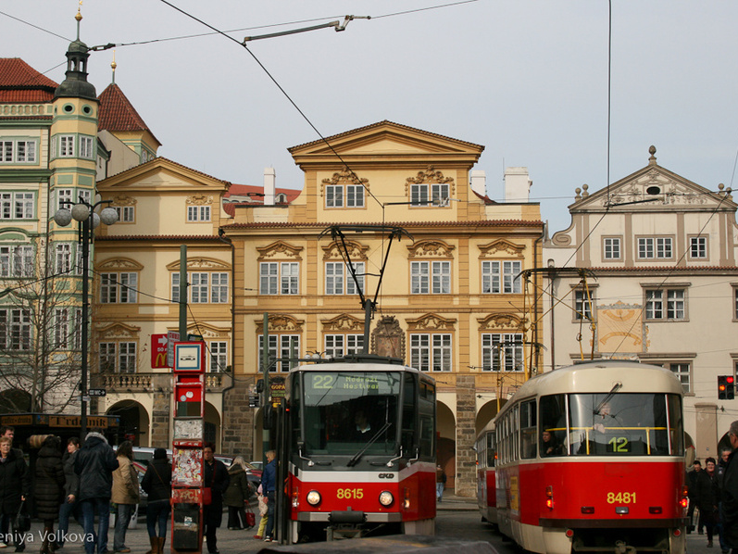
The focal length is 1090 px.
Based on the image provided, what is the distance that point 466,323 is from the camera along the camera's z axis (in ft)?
156

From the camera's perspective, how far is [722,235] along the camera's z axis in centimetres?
4816

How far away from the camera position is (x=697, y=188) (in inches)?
1900

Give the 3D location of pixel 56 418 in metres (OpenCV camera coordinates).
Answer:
(-6.49, 2.93, 22.71)

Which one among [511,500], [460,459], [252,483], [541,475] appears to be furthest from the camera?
[460,459]

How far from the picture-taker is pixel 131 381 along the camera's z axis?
156 feet

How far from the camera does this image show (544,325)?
48002mm

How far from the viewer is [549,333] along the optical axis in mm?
47752

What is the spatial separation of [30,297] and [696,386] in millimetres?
28064

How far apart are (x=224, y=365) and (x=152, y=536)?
33587mm

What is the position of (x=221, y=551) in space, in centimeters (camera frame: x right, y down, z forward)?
(-232, 434, 1729)

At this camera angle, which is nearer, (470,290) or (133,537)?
(133,537)

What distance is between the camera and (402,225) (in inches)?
1883

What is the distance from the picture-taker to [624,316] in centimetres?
4793

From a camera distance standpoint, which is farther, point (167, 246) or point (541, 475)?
point (167, 246)

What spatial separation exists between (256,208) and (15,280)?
1071 centimetres

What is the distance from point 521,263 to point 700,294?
7.90m

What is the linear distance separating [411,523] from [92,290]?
35.4 m

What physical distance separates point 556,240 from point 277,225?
12465 millimetres

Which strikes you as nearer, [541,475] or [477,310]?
[541,475]

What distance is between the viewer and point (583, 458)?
1472cm

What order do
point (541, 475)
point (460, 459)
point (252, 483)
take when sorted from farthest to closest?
point (460, 459), point (252, 483), point (541, 475)

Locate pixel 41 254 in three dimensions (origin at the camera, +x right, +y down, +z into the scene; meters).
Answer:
(-14.12, -0.98, 47.18)
